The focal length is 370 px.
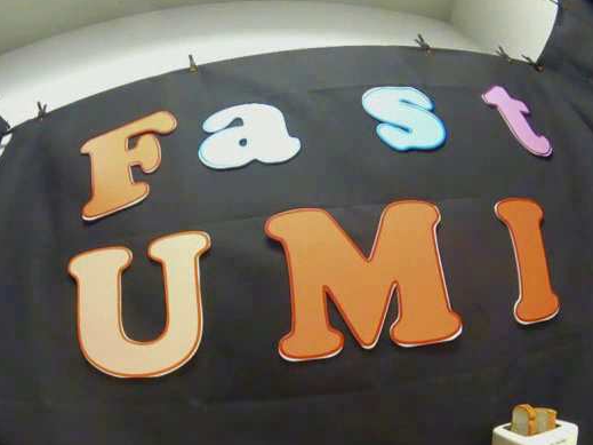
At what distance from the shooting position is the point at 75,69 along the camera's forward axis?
1381mm

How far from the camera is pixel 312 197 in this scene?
0.786 meters

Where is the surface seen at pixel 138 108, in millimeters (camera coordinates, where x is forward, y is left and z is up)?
(1052, 464, 440)

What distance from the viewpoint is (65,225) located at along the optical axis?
0.788m

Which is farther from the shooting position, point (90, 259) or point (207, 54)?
point (207, 54)

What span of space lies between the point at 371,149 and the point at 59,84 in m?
1.396

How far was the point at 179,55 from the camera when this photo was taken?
4.336 feet

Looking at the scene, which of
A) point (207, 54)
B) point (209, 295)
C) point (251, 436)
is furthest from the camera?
point (207, 54)

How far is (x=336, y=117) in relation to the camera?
950 mm

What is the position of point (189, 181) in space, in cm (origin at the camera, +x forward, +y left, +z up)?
(84.0, 24.7, 11.6)

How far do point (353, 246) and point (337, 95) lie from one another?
0.552 m

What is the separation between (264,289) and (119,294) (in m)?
0.298

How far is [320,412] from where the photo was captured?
0.562m

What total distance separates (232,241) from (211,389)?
32.7 cm

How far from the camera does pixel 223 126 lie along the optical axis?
95.3cm

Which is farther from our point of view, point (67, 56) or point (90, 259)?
point (67, 56)

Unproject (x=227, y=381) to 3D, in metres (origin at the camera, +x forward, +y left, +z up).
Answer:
(0.573, 0.109, -0.313)

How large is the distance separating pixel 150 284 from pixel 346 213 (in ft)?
1.426

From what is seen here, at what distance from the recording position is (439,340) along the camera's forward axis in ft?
2.060

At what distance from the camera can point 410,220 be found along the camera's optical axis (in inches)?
29.22

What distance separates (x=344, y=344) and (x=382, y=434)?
0.208 m

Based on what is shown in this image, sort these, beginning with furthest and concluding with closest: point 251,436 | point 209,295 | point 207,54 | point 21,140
point 207,54
point 21,140
point 209,295
point 251,436
